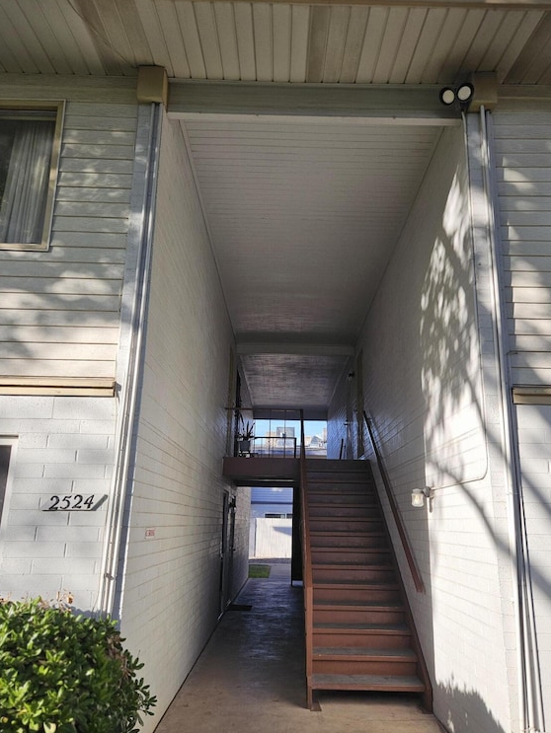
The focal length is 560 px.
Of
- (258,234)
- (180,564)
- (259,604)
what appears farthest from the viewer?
(259,604)

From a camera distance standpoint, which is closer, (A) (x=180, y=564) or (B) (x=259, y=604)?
(A) (x=180, y=564)

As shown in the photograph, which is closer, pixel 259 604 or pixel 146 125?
pixel 146 125

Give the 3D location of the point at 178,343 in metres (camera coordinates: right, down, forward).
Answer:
(-0.90, -0.21, 5.17)

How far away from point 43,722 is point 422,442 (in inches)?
165

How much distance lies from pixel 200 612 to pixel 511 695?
4517mm

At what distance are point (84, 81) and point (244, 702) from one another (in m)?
5.50

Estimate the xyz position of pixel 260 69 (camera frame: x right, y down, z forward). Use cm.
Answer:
(-12, -233, 443)

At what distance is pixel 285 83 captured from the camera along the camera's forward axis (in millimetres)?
4578

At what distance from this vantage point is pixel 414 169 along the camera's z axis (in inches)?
227

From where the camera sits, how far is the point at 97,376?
3.84 m

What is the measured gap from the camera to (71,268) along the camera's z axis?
4.07m

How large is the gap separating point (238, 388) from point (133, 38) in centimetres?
853

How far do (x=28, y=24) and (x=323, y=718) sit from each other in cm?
588

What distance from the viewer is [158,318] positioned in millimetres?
4354

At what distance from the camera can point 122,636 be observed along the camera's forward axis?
353 centimetres

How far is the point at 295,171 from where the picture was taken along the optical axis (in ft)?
19.2

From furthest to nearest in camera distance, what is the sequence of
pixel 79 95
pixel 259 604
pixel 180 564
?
pixel 259 604 > pixel 180 564 > pixel 79 95

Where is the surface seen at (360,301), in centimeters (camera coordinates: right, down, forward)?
(142, -108, 925)

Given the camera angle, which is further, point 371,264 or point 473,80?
point 371,264

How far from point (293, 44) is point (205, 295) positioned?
133 inches

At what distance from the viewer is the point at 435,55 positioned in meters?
4.22

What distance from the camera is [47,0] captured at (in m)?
3.85
